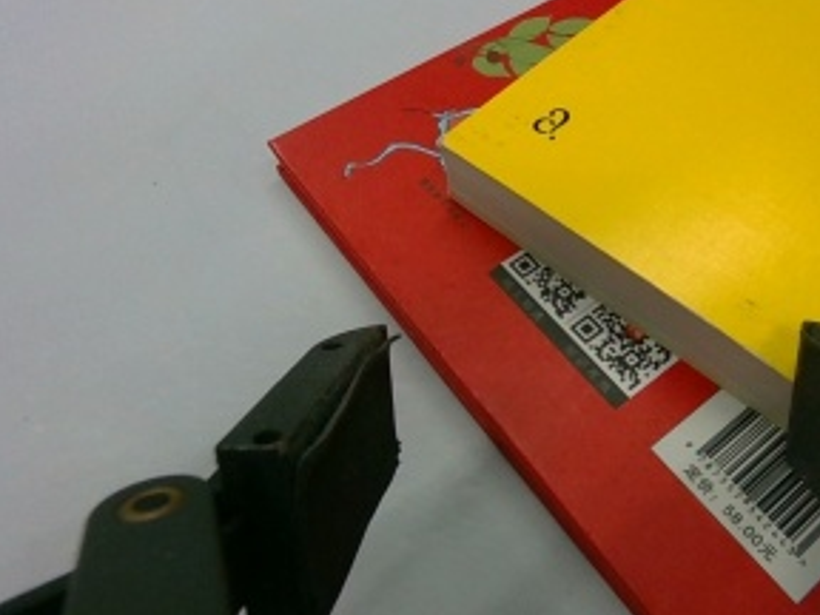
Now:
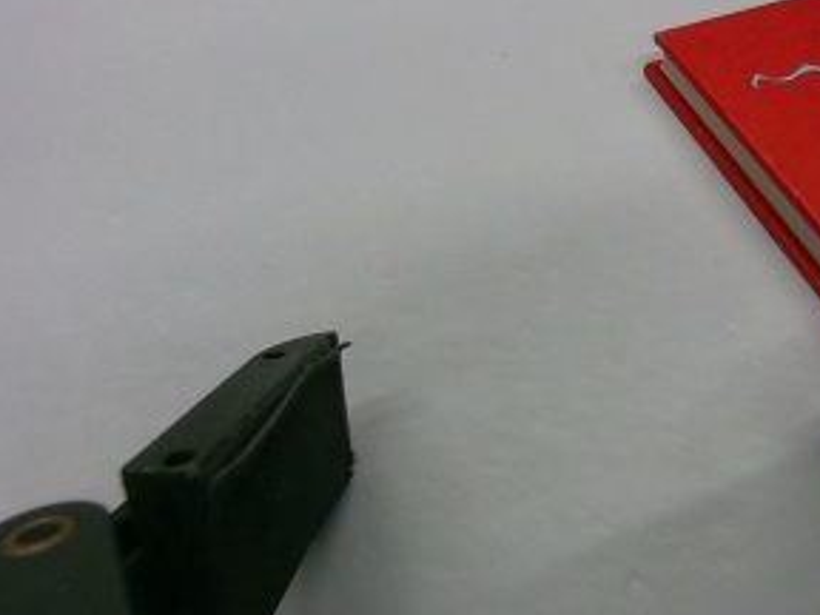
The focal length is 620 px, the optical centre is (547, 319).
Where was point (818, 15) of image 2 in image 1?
[408, 94]
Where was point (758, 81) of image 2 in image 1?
[350, 169]
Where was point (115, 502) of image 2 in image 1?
on the gripper
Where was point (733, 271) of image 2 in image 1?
hidden
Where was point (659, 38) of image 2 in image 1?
[272, 145]
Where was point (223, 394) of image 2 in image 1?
on the gripper
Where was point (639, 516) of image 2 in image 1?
hidden
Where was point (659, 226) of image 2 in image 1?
[285, 315]
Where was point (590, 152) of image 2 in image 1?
[229, 260]
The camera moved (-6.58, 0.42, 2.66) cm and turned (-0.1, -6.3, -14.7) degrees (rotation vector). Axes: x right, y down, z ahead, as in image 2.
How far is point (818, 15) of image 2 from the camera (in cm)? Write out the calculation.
Same point in image 1: (408, 94)
Lens distortion: small
Without the rotation = (408, 94) rotated by (0.1, 6.3, 14.7) degrees = (538, 77)
Disparity in x = 538 - 818 = -280 px
Pixels from centre = 538 - 547 = -9 px
Depth = (focal length × move right - pixels from centre × move ahead) / disparity = (620 × (-6.58) - (-9) × 2.66) / (-280) = (-4079.6 - (-23.94)) / (-280) = -4055.66 / (-280) = 14.5 cm
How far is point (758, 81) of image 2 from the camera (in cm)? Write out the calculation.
Same point in image 1: (350, 169)
Lens distortion: small
Without the rotation = (350, 169) rotated by (0.1, 6.3, 14.7) degrees = (465, 136)
Disparity in x = 465 - 758 = -293 px
Pixels from centre = 465 - 547 = -82 px
Depth = (focal length × move right - pixels from centre × move ahead) / disparity = (620 × (-6.58) - (-82) × 2.66) / (-293) = (-4079.6 - (-218.12)) / (-293) = -3861.48 / (-293) = 13.2 cm
